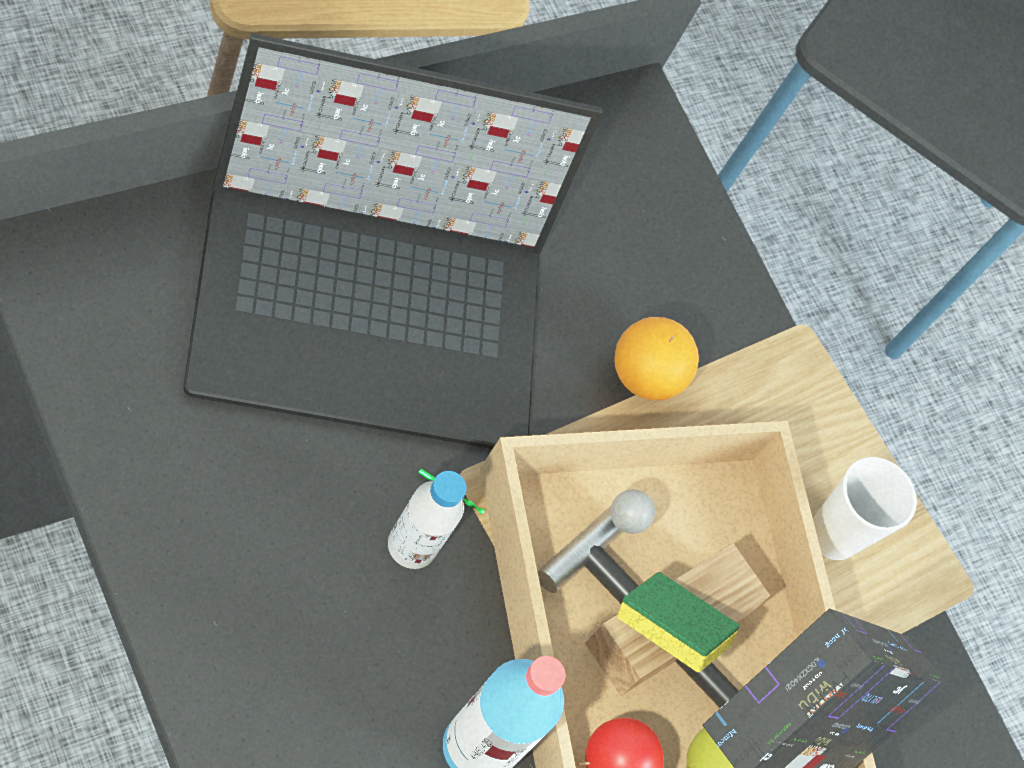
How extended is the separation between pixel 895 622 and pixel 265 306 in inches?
27.55

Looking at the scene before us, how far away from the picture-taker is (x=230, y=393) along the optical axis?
1.937 metres

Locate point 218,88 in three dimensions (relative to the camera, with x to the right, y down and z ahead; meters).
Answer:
(-0.400, -0.403, 2.789)

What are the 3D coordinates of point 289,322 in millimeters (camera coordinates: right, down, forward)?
(-216, -60, 1987)

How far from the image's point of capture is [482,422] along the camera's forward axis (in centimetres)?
199.8

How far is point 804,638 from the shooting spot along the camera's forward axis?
1711mm

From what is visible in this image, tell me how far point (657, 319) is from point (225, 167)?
0.452m

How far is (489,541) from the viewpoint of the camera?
1.959 meters

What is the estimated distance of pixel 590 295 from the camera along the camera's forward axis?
2112 mm

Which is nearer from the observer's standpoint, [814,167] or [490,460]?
[490,460]

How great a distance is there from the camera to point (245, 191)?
2.029 meters

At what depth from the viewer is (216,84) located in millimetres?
2783

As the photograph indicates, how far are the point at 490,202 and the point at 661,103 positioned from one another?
305 millimetres

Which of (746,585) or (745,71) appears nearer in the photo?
(746,585)

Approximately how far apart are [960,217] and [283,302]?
1.769m

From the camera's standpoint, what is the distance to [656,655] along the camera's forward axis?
1.889 metres

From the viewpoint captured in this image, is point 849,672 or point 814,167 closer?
point 849,672

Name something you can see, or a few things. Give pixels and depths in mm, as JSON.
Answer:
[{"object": "bottle", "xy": [428, 521], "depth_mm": 1834}, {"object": "laptop", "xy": [380, 244], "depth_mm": 2053}]
